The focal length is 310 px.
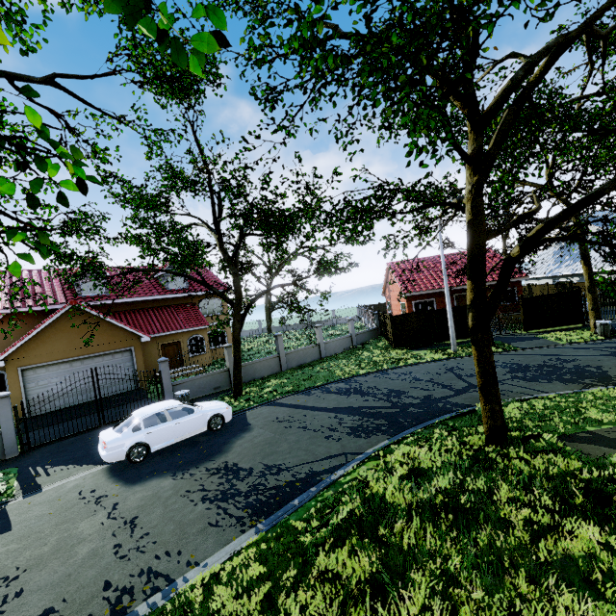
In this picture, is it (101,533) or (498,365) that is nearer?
(101,533)

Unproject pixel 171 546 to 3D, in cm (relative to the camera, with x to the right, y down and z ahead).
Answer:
(-276, 483, 624)

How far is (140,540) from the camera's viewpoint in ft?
21.4

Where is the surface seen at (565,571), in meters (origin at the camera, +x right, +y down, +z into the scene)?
(3.67, 3.75, 4.39)

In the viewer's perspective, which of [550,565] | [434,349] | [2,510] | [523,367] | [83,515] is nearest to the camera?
[550,565]

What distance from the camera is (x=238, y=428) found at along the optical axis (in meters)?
11.9

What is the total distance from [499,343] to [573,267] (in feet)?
69.0

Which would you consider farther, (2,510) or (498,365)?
(498,365)

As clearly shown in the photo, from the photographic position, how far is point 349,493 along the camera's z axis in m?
7.15

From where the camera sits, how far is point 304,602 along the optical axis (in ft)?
15.1

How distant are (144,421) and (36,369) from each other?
345 inches

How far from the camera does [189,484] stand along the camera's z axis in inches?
332

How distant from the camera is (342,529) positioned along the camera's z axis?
587 centimetres

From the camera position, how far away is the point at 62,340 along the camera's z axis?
54.3ft

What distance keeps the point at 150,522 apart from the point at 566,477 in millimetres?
9123

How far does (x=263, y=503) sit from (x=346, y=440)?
341 cm

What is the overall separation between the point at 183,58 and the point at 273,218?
49.0 feet

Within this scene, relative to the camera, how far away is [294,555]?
5.62 metres

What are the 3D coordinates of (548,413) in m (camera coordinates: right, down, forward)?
(7.46, 3.27, 9.57)

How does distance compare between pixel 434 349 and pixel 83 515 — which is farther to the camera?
pixel 434 349

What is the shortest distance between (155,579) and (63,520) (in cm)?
397

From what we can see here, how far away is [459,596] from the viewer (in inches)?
171

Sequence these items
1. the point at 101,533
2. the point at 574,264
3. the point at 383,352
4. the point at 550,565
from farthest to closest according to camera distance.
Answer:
the point at 574,264 → the point at 383,352 → the point at 101,533 → the point at 550,565
